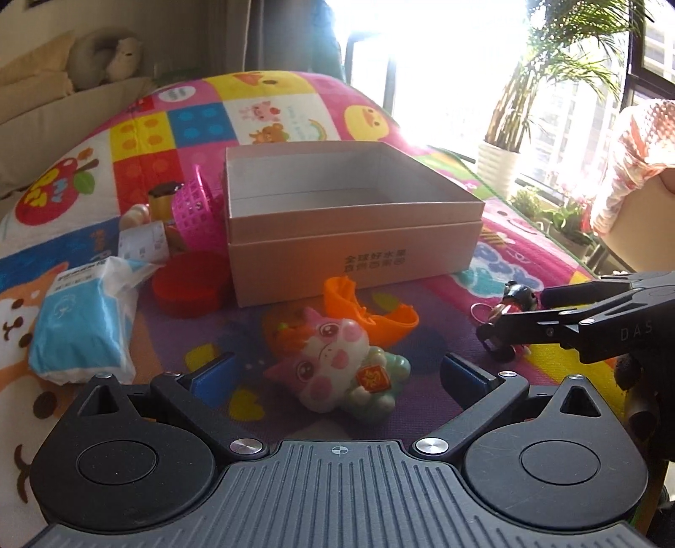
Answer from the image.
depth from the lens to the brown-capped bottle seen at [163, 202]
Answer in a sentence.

Looking through the camera, the brown-capped bottle seen at [163, 202] is about 0.277 meters away.

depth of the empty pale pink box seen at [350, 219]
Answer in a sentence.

Looking through the camera, the empty pale pink box seen at [350, 219] is about 0.200 meters away.

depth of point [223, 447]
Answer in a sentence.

Looking through the camera, point [223, 447] is about 0.060 meters away.

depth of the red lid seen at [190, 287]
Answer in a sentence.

Looking through the camera, the red lid seen at [190, 287] is about 0.204 meters away.

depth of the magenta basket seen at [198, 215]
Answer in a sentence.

Looking through the camera, the magenta basket seen at [198, 215] is about 0.204 meters away.

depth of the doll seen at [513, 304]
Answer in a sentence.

Looking through the camera, the doll seen at [513, 304] is about 0.198 meters away.

